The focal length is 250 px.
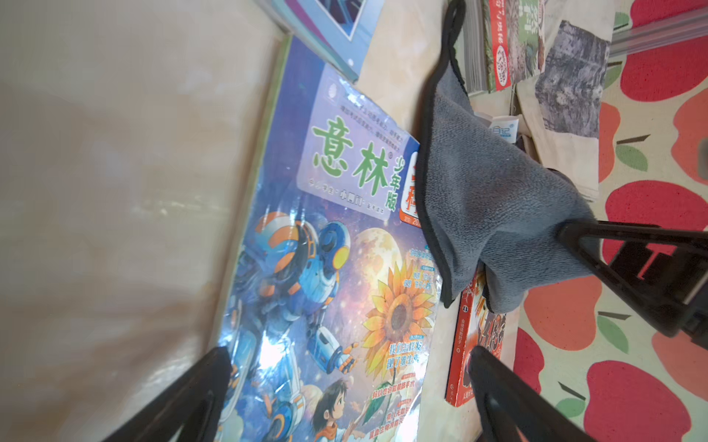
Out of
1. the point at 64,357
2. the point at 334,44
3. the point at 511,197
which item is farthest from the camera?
the point at 511,197

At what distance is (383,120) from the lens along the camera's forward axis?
0.17 meters

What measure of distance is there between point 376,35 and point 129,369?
0.699 ft

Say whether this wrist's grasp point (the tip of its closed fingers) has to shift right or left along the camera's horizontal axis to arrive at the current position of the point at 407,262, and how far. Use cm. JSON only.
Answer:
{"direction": "right", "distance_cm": 4.6}

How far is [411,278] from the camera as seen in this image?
205mm

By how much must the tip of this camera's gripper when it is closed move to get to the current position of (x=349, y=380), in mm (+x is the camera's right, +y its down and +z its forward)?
(0, 53, 71)

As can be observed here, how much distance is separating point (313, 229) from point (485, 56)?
232 mm

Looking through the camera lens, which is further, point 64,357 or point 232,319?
point 232,319

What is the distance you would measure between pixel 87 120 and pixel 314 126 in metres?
0.09

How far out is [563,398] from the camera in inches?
21.42

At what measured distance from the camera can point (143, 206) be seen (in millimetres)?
91

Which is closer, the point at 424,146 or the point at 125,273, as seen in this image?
the point at 125,273

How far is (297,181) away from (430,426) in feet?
1.00

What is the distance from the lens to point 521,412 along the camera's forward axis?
0.220 ft

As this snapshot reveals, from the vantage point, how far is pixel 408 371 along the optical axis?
0.22 m

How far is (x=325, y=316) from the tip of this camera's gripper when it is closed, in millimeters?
54

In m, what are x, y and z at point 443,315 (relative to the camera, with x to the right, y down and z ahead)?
(0.105, 0.104, 0.278)

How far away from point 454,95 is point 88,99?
25.9 centimetres

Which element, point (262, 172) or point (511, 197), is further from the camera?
point (511, 197)

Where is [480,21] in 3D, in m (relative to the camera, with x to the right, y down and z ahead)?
(0.120, -0.168, 0.227)

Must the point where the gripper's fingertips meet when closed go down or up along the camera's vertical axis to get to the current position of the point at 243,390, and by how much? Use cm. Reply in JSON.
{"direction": "down", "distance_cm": 2.8}

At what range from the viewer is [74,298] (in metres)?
0.08

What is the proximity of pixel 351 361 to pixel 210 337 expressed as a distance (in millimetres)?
94

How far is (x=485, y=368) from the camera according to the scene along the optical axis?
84mm

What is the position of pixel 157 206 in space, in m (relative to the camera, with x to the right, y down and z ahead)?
(-0.073, -0.004, 0.094)

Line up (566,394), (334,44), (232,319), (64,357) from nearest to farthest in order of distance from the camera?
(64,357)
(232,319)
(334,44)
(566,394)

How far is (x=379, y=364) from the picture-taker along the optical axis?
0.19 metres
